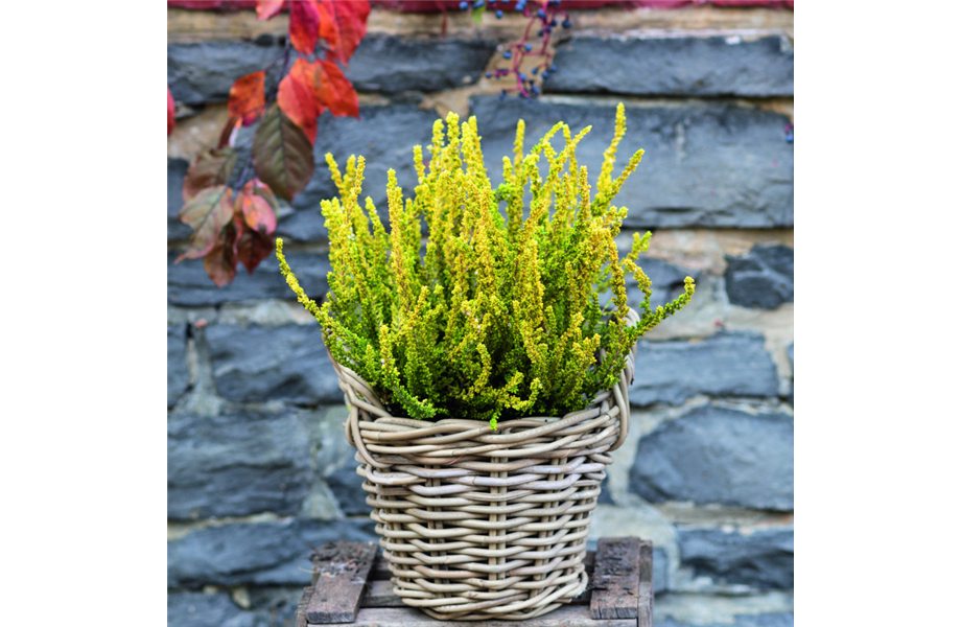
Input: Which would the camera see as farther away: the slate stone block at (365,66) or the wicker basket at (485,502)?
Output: The slate stone block.
